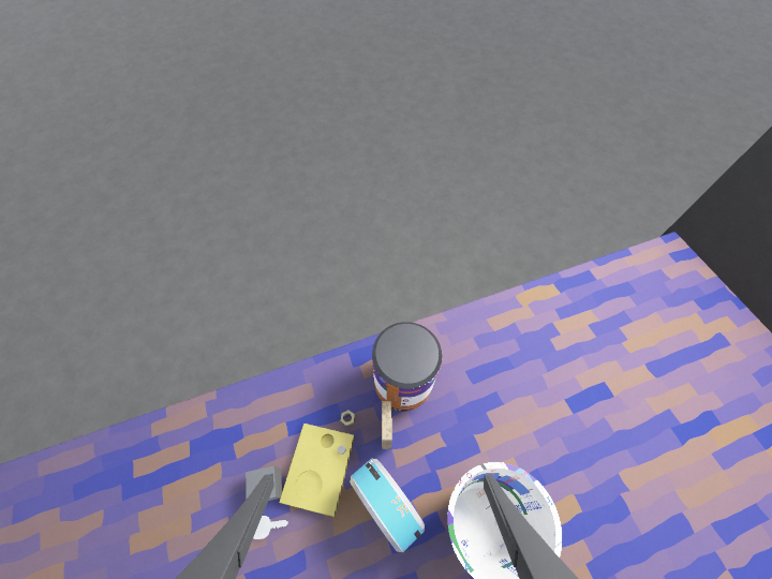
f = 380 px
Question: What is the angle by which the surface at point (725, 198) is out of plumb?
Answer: 0 degrees

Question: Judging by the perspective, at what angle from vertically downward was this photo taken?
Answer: 30 degrees

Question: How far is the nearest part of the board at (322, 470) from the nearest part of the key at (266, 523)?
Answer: 0.014 meters

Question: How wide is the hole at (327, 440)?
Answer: 0.016 meters

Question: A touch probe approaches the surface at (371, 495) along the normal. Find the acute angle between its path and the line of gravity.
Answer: 18 degrees

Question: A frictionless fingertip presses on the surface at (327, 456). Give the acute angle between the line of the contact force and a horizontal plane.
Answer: 90 degrees

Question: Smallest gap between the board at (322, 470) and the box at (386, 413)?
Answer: 0.033 meters

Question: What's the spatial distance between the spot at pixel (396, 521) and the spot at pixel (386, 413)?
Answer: 0.099 meters

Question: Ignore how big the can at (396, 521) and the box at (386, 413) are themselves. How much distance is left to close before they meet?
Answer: 0.016 meters

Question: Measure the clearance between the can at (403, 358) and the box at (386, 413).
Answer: 0.007 meters

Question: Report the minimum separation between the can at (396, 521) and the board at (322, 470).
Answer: 0.019 meters

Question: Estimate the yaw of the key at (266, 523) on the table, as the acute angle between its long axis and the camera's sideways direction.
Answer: 7 degrees

